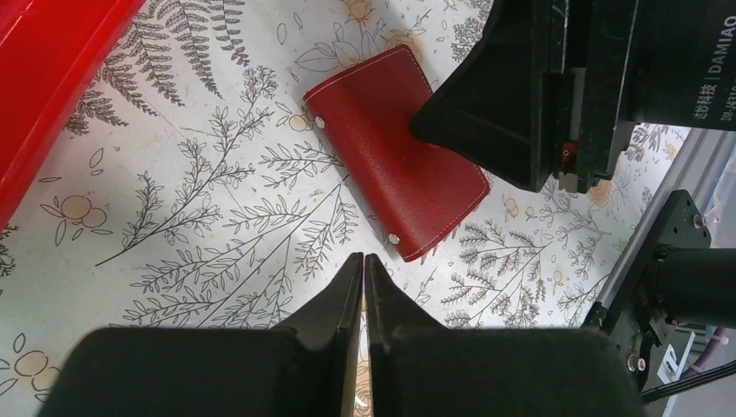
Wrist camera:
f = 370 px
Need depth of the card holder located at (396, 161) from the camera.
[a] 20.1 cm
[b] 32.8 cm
[a] 20.1 cm
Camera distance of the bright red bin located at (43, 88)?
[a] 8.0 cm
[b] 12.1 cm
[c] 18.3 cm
[b] 12.1 cm
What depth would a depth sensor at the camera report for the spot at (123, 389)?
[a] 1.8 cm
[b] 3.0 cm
[b] 3.0 cm
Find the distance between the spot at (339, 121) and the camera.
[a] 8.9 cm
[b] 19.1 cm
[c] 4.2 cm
[b] 19.1 cm
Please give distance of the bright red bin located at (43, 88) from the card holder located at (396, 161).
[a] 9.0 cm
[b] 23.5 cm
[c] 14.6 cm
[c] 14.6 cm
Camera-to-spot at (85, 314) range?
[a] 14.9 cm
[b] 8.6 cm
[a] 14.9 cm
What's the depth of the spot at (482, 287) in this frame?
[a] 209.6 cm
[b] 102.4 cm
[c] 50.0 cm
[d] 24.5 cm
[d] 24.5 cm
